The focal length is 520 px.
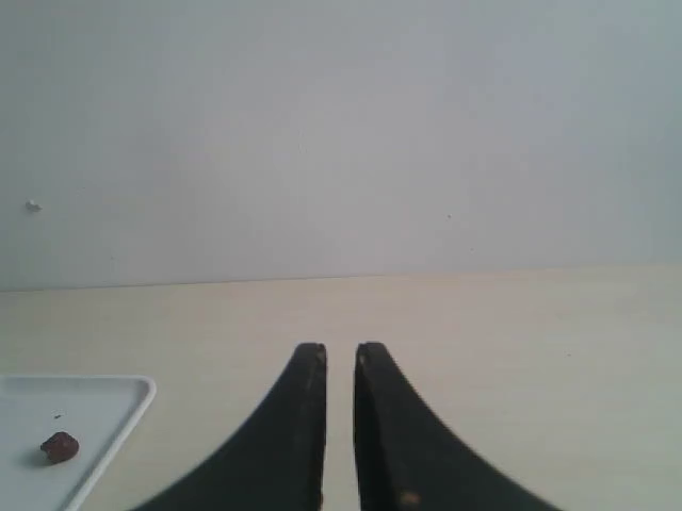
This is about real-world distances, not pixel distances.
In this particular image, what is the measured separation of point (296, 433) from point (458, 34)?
0.561m

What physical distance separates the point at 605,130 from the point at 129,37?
54.2 centimetres

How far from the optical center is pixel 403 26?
1.852 feet

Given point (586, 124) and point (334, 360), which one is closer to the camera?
point (334, 360)

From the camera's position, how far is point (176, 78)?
0.599m

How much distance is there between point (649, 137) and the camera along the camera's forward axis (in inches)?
23.65

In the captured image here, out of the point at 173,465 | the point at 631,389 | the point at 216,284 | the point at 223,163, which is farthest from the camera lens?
the point at 216,284

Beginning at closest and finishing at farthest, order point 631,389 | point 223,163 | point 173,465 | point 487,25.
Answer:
point 173,465 → point 631,389 → point 487,25 → point 223,163

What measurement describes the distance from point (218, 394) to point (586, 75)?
50.7 cm

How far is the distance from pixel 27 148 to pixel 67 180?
57 mm

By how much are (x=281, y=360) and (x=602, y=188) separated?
424 mm

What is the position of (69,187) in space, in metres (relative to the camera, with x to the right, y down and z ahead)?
(-0.337, -0.060, 0.662)

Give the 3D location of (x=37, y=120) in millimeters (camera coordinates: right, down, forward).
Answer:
(-356, -136, 627)

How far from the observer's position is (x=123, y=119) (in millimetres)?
622

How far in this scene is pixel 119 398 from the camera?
1.619ft

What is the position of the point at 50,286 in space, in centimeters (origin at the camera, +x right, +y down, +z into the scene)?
(-39.5, 7.1, 72.6)

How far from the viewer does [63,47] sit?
591 millimetres

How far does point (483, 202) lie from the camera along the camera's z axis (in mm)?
643

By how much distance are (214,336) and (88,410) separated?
14.5 centimetres

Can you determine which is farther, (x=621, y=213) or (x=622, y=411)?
(x=621, y=213)

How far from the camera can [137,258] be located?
0.700 m

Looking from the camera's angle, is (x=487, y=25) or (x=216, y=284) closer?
(x=487, y=25)

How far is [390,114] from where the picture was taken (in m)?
0.603
